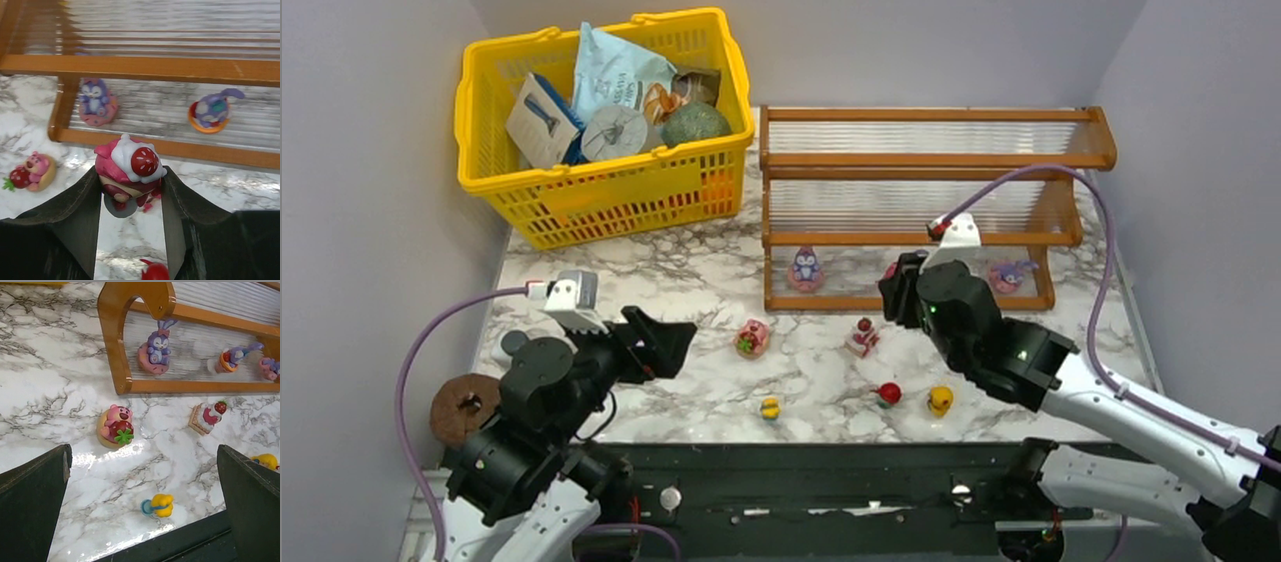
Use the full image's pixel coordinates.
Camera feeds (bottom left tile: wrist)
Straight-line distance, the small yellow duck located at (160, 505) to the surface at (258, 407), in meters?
0.396 meters
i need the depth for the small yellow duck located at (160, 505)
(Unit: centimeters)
34.5 centimeters
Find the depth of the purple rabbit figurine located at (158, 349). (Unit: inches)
17.0 inches
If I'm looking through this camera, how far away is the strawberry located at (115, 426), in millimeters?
355 millimeters
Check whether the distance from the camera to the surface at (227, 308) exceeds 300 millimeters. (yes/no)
yes
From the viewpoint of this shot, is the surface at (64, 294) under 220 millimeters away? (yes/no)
no
